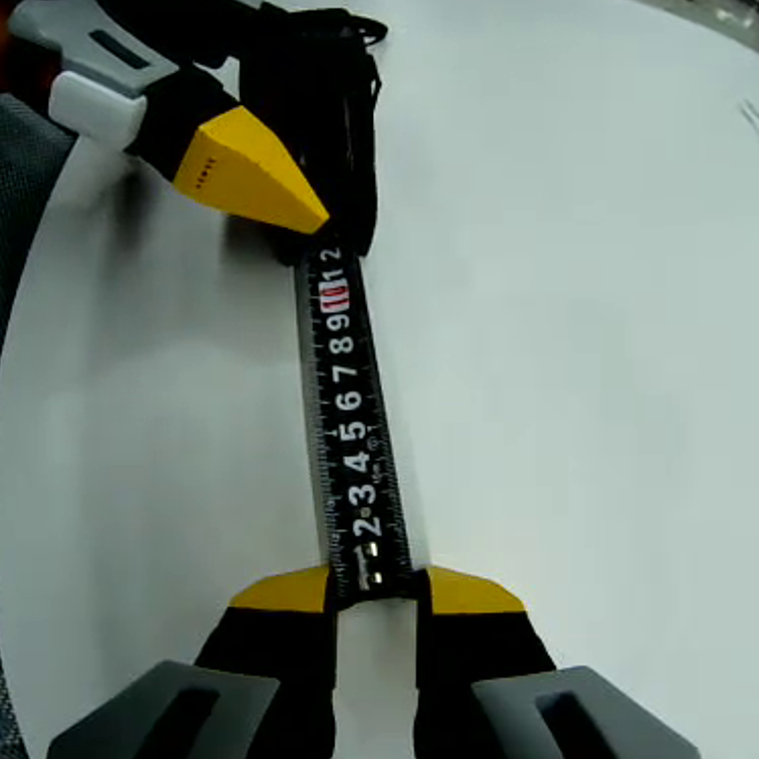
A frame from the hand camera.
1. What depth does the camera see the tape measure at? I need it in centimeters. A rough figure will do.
about 12 centimeters
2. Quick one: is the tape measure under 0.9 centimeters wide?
no
